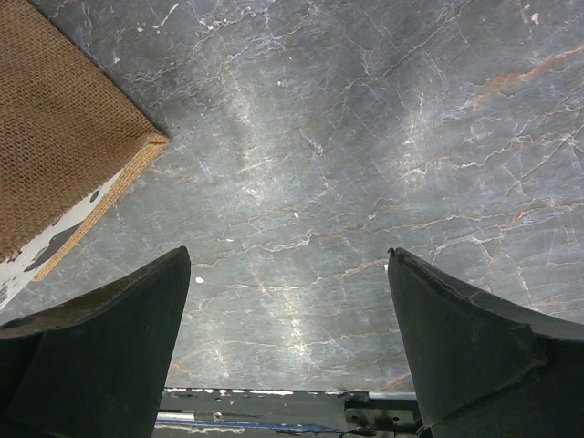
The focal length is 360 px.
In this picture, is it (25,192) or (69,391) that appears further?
(25,192)

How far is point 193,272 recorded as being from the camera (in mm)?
305

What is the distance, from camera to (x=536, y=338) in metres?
0.061

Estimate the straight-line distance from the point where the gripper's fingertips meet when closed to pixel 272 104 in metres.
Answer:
0.116

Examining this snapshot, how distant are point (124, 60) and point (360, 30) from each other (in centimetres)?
14.7

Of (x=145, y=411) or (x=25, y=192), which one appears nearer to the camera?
(x=145, y=411)

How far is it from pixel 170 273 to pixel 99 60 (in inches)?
6.93

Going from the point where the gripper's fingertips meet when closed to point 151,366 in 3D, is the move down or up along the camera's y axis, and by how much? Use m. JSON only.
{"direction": "down", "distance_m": 0.028}

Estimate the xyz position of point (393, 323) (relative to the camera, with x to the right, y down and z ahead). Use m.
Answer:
(0.085, 0.087, 0.298)

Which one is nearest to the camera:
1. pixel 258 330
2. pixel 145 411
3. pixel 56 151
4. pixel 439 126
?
pixel 145 411

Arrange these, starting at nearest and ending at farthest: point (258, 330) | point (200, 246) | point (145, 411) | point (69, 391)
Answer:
point (69, 391)
point (145, 411)
point (200, 246)
point (258, 330)

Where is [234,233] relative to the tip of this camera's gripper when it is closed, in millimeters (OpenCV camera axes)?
(-43, -7, 128)

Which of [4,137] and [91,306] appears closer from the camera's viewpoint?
[91,306]

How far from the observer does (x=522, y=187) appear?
0.732 ft

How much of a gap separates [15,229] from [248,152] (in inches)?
5.50

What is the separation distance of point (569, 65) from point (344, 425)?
36.0 cm

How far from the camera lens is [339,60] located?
8.02 inches

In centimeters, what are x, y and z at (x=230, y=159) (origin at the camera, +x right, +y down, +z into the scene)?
(-4.2, -4.2, 24.6)

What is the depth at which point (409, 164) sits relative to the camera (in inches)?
8.97

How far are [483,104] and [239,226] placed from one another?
7.11 inches

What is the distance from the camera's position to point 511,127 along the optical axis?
20.6 centimetres

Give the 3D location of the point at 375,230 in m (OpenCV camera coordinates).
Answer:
(0.060, 0.007, 0.256)

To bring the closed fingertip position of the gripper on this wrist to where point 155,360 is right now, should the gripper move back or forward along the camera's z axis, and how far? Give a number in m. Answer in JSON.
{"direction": "back", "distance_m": 0.038}

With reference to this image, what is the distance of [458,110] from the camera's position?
0.678 ft

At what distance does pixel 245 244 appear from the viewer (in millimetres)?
281

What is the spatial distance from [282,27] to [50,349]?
0.194 meters

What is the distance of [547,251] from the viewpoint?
9.53 inches
